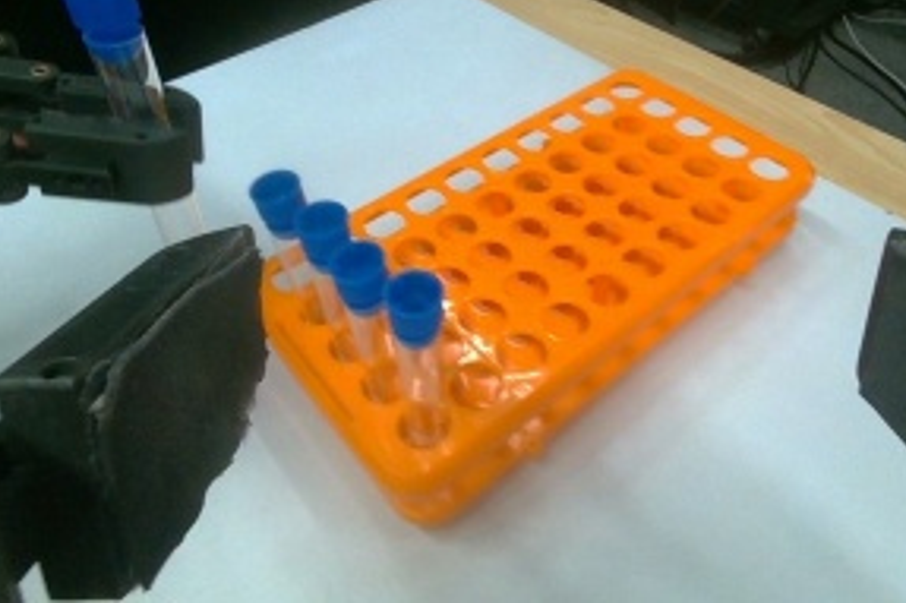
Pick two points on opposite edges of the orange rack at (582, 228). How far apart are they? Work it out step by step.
True size ~ 12.7 cm
Edges: (464, 154), (628, 371)
Size in pixels = sqrt((628 - 464)**2 + (371 - 154)**2) = 272 px
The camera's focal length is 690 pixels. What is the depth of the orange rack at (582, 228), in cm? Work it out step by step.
Depth = focal length * true size / size in pixels = 690 * 12.7 / 272 = 32.2 cm
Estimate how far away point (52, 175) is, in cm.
18.4
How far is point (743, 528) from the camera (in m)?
0.25
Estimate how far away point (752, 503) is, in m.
0.26
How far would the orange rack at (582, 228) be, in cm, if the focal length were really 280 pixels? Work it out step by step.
Depth = focal length * true size / size in pixels = 280 * 12.7 / 272 = 13.1 cm
